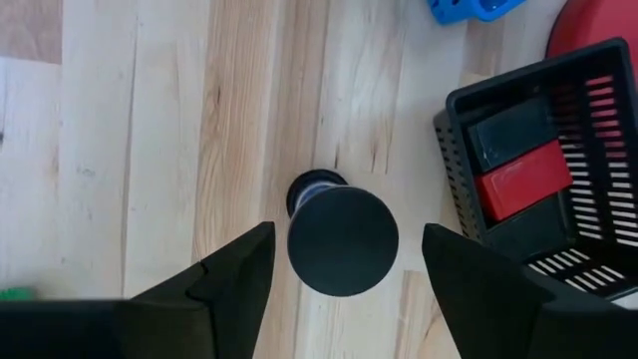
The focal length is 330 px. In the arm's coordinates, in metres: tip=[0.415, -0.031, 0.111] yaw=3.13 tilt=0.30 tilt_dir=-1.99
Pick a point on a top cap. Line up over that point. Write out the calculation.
Top cap: at (343, 242)
Going straight down, the gripper lands at: (339, 222)
Error right in the picture ≈ 0.002 m
Error up in the picture ≈ -0.008 m
Picture right, in the arm's axes = (cos(yaw), sin(yaw)) = (cos(3.13), sin(3.13)) = (-1.000, 0.012)
Picture up, in the arm's axes = (-sin(yaw), cos(yaw)) = (-0.012, -1.000)
Move = error right × picture right + error up × picture up = 0.002 × (-1.000, 0.012) + (-0.008) × (-0.012, -1.000) = (-0.002, 0.008) m
Goal = tip + move = (0.415, -0.031) + (-0.002, 0.008) = (0.413, -0.023) m
Length of the move = √((-0.002)² + 0.008²) = 0.008 m
Already lined up (within 0.02 m)? 0.008 < 0.02, so yes
